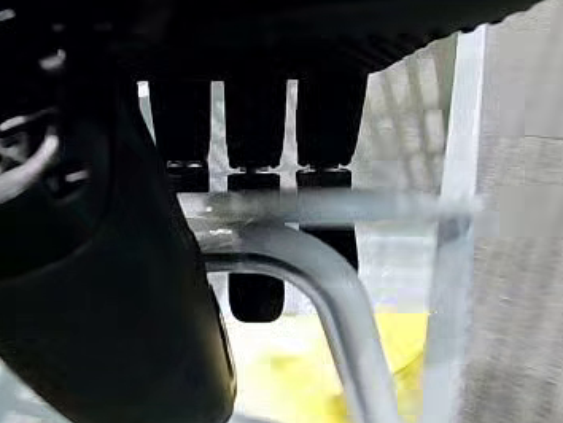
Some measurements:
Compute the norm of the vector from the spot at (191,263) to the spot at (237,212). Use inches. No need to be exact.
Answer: approx 1 inch
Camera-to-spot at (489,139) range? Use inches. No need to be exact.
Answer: Maybe 30 inches.
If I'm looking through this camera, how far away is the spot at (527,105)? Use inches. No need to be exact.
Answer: About 31 inches.
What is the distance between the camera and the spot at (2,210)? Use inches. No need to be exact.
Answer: It's 2 inches away.
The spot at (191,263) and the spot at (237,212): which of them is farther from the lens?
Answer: It would be the spot at (237,212).
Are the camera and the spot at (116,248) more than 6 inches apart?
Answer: No.
